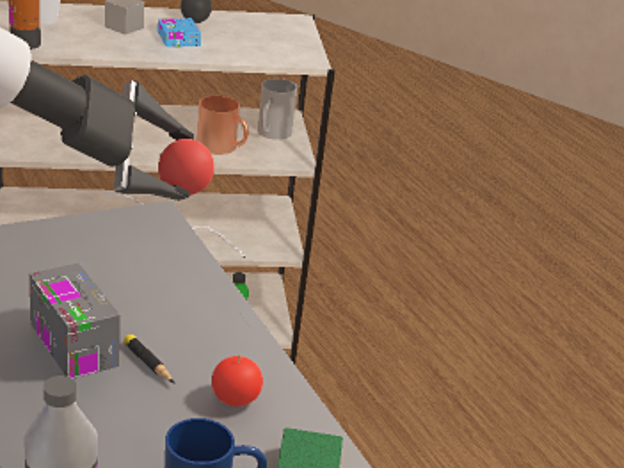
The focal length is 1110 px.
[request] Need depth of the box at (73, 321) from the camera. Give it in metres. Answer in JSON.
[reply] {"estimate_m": 1.28}
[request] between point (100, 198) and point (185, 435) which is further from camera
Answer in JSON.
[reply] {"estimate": "point (100, 198)"}
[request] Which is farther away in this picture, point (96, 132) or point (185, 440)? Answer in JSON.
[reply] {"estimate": "point (185, 440)"}
